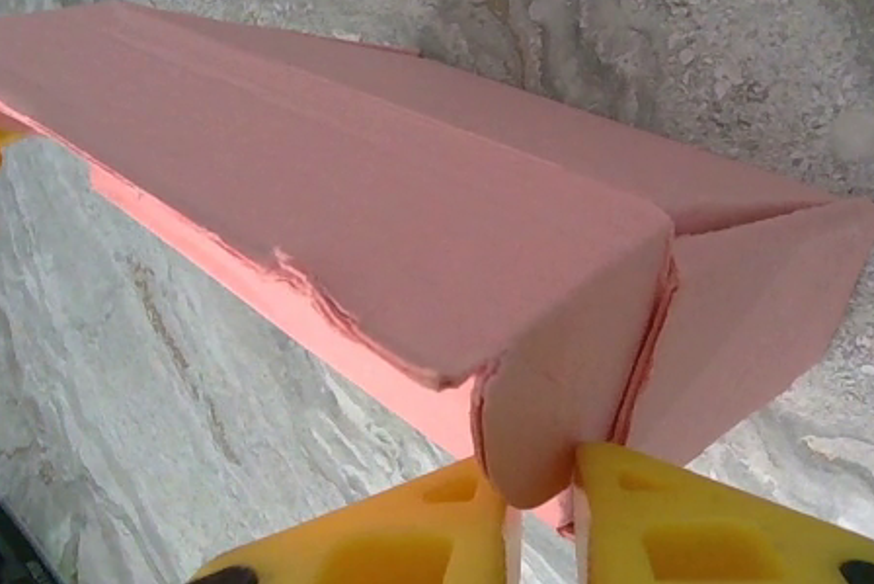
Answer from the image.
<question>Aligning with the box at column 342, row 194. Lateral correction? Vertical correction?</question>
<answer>I'd say 26 mm to the left and 30 mm up.</answer>
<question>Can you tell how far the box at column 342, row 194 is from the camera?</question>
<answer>Roughly 99 mm from the viewpoint.</answer>
